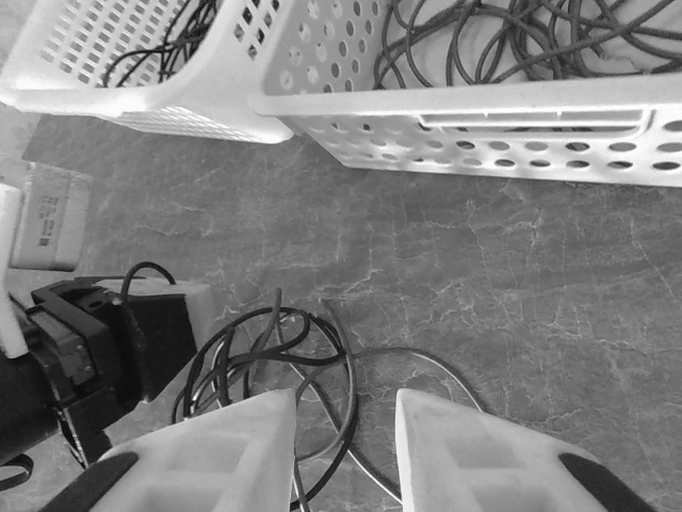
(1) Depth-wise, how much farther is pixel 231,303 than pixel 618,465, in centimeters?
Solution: Approximately 12.0 cm
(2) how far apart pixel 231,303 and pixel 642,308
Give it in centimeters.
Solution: Approximately 22.2 cm
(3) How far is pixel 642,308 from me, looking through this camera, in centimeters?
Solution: Approximately 16.6 cm
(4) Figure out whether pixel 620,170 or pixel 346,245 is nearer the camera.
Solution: Pixel 620,170
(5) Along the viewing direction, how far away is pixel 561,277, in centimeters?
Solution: Approximately 18.3 cm
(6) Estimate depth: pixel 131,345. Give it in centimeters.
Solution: Approximately 19.8 cm
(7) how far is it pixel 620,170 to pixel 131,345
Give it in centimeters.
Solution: Approximately 22.9 cm
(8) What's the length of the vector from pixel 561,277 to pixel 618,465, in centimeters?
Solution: Approximately 7.5 cm
